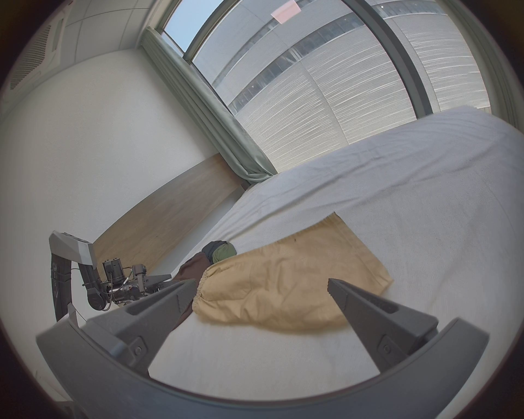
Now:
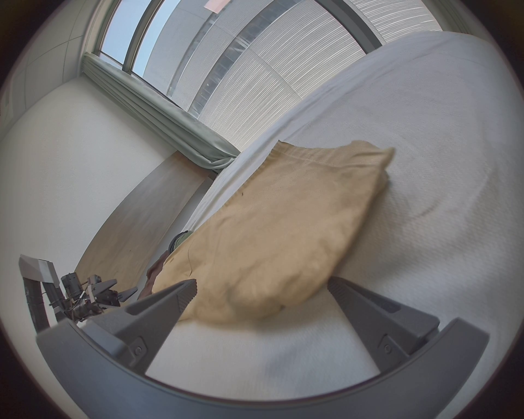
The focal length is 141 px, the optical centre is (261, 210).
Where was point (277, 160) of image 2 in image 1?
[329, 227]
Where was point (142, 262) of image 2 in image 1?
[165, 250]
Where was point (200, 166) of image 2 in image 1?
[237, 174]
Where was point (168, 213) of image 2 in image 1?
[199, 211]
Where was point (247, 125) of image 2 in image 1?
[289, 149]
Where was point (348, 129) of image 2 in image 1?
[383, 233]
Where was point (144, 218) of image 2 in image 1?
[176, 210]
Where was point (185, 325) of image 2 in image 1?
[242, 327]
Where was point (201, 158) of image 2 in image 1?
[240, 167]
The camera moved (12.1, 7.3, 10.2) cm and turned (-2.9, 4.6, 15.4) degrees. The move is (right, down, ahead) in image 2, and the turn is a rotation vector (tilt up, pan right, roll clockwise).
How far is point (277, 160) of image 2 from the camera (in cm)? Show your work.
In image 1: (329, 227)
Lens distortion: small
Without the rotation = (329, 227) rotated by (2.9, -4.6, -15.4) degrees = (317, 203)
Shift in y = 203 - 160 = 43 px
Pixels from centre = 203 - 210 = -7 px
Depth = (focal length · move down - pixels from centre · move ahead) / shift = (141 · 7.3 - (-7) · 10.2) / 43 = (1029.3 - (-71.4)) / 43 = 1100.7 / 43 = 25.6 cm
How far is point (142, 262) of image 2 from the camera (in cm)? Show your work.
In image 1: (165, 250)
Lens distortion: too large to triangulate
Estimated depth ≈ 68.2 cm
